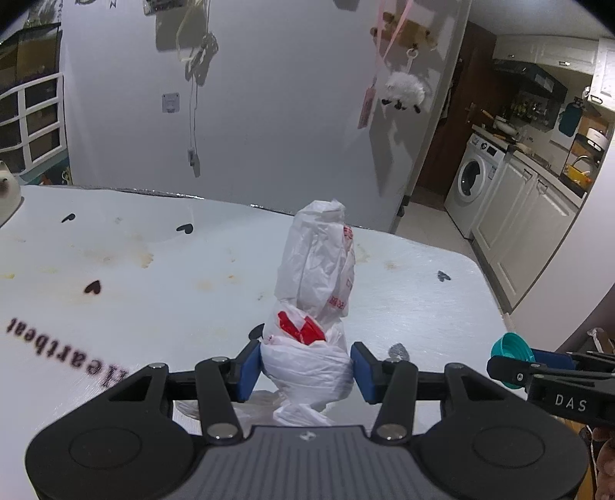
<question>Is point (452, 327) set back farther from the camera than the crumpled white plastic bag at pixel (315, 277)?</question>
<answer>yes</answer>
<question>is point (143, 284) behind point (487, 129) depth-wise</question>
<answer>no</answer>
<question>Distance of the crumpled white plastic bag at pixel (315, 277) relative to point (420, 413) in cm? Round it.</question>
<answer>21 cm</answer>
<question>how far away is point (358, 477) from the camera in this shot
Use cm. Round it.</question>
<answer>5 cm</answer>
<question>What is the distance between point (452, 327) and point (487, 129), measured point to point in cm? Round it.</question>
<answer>261 cm</answer>
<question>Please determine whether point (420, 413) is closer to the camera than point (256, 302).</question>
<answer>yes</answer>
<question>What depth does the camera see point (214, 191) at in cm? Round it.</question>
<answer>77 cm</answer>
